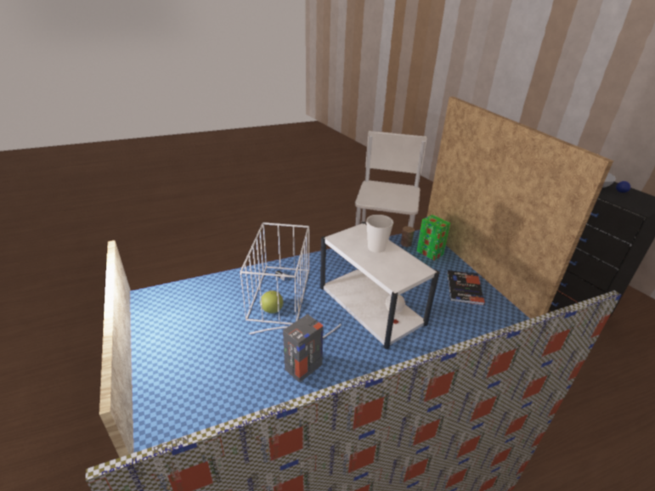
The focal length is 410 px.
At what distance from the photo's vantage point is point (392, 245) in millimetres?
1384

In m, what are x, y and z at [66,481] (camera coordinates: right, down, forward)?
(-1.088, 0.985, 1.724)

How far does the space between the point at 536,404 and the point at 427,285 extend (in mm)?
529

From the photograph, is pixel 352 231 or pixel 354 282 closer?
pixel 352 231

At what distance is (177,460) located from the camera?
2.492 ft

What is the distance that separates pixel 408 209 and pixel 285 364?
184.1 centimetres

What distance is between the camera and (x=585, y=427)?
1980 millimetres

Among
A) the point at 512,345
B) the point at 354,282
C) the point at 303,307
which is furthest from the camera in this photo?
the point at 354,282

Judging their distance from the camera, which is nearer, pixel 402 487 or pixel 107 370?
pixel 107 370

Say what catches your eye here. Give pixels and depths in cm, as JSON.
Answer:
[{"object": "cup", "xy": [378, 234], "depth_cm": 129.6}, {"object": "cylinder", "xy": [407, 236], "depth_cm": 175.6}, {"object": "box", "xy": [303, 347], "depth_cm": 112.1}, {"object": "book", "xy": [465, 287], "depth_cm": 154.7}]

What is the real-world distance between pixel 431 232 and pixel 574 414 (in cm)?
127.0

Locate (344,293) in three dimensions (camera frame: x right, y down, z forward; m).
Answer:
(0.063, 0.176, 1.494)

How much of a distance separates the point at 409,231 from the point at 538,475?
3.971 ft

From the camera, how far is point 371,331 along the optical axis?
1.351 meters

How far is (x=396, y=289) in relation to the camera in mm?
1196

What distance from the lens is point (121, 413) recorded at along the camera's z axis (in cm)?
96.6

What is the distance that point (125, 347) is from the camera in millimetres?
1177

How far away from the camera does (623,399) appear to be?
211.7 centimetres
